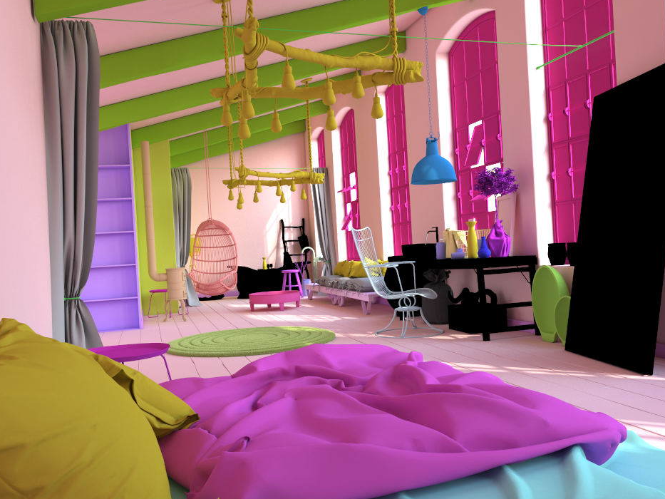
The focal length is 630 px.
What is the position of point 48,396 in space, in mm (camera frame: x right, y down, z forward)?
(-712, 369, 1572)

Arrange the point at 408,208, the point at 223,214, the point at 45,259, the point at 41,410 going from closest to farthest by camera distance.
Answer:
the point at 41,410 < the point at 45,259 < the point at 408,208 < the point at 223,214

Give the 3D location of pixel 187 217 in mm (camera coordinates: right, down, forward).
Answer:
(-2914, -638, 12701)

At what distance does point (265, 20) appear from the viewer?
6.66m

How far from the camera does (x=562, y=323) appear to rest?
19.0ft

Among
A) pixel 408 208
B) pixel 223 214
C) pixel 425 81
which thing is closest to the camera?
pixel 425 81

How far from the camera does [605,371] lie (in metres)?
4.61

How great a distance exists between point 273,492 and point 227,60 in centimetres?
461

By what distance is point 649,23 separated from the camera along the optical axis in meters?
4.94

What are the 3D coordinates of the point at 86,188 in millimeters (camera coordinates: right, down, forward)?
(-1800, -446, 4610)

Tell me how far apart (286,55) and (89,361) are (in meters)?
3.07

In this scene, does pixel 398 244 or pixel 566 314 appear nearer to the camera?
pixel 566 314

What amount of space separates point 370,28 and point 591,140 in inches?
158

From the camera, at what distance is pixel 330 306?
10.9 m

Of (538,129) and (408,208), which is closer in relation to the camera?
(538,129)

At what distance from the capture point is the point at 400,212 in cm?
1043

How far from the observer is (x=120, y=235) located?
913 centimetres

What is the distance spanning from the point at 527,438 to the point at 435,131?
6763 millimetres

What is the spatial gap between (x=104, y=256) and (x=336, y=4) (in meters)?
4.85

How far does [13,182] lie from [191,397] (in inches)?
61.0

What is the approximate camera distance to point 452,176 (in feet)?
23.3

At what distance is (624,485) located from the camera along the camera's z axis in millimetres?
1993

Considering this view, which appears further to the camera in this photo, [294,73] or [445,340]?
[294,73]
